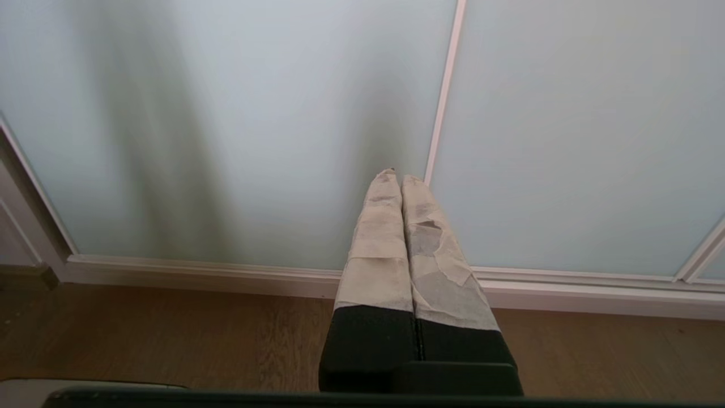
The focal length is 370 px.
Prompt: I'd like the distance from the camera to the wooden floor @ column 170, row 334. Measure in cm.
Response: 80.9 cm

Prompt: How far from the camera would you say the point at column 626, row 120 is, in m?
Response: 0.632 m

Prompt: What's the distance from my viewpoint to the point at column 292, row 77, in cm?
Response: 60.6 cm

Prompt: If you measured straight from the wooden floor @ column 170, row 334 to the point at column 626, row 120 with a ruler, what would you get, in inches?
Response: 39.6 in

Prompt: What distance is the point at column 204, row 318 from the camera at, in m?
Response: 0.843 m

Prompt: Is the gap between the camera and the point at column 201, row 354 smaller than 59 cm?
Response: No

